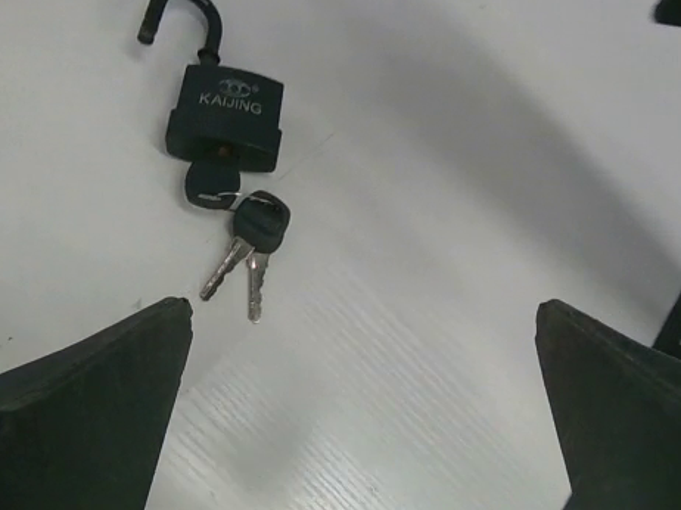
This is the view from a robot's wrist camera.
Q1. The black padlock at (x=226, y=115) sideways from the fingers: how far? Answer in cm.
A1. 7.1 left

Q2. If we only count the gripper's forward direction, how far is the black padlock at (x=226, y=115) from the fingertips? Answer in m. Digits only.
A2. 0.153

